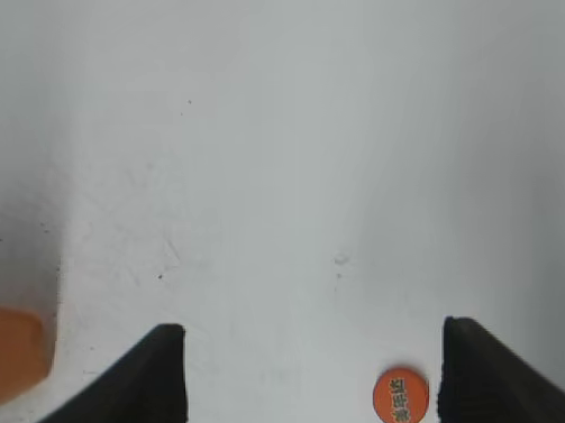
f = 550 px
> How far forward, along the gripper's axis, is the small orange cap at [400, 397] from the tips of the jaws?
12.3 centimeters ahead.
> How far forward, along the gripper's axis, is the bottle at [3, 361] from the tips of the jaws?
15.6 centimeters ahead.
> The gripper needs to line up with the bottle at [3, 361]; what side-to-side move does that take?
16.7 centimeters to the left or so.
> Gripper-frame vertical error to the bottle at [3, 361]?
Move the gripper 10.9 centimeters down.
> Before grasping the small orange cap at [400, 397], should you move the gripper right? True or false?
True.
